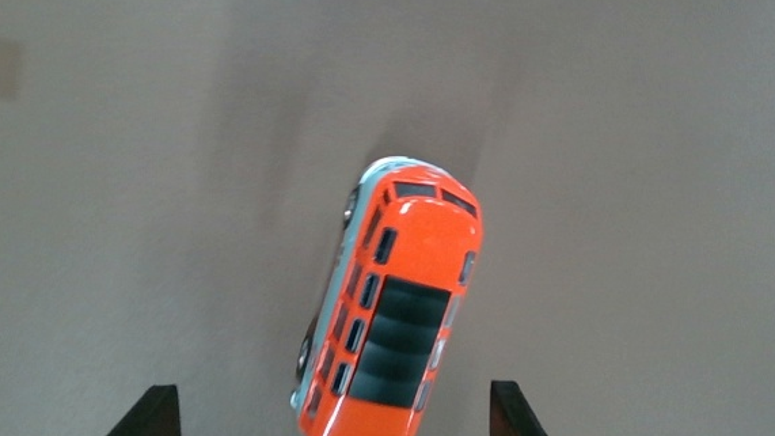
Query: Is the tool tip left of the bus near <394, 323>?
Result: yes
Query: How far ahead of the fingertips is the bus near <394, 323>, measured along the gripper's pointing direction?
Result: approx. 32 millimetres
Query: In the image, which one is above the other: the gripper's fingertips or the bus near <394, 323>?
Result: the bus near <394, 323>
